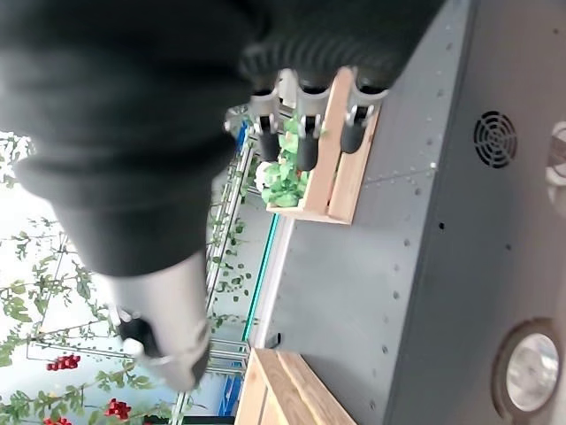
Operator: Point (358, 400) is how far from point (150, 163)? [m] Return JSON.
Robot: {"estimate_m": 0.499}
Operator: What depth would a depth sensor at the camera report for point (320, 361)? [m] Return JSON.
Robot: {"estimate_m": 0.571}
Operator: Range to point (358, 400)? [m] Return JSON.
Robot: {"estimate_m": 0.434}
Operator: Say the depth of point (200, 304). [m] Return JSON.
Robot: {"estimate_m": 0.078}
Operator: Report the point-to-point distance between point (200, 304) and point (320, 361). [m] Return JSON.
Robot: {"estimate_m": 0.568}
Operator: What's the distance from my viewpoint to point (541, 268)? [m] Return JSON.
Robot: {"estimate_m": 0.419}
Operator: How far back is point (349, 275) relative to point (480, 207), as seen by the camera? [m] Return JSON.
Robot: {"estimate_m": 0.145}
